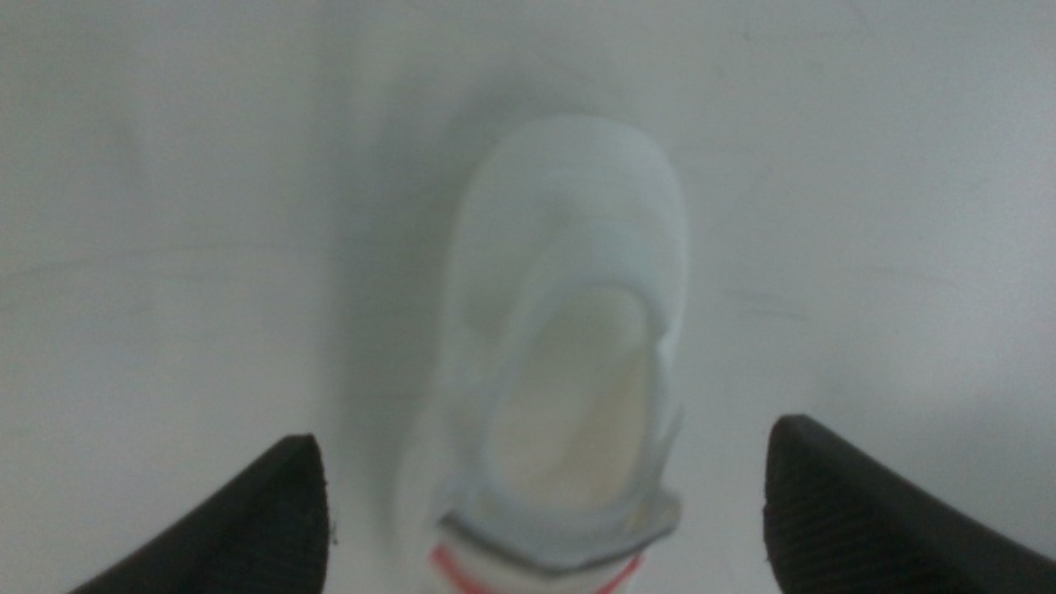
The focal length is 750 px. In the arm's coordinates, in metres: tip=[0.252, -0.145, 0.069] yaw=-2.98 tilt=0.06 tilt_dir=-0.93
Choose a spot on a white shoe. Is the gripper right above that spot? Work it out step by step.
White shoe: pixel (533, 502)
Going straight down, the gripper lands at: (556, 388)
Offset right in the picture ≈ -0.005 m
Offset up in the picture ≈ -0.019 m
Picture right, in the arm's axes = (cos(yaw), sin(yaw)) = (cos(-2.98), sin(-2.98)) = (-0.987, -0.161)
Picture up, in the arm's axes = (-sin(yaw), cos(yaw)) = (0.161, -0.987)
Move = offset right × picture right + offset up × picture up = -0.005 × (-0.987, -0.161) + (-0.019) × (0.161, -0.987) = (0.002, 0.020) m
Target = tip + move = (0.252, -0.145) + (0.002, 0.020) = (0.254, -0.125) m
Distance to move = √(0.002² + 0.020²) = 0.02010 m
Lined up (within 0.02 m)? 0.02010 ≥ 0.02, so no
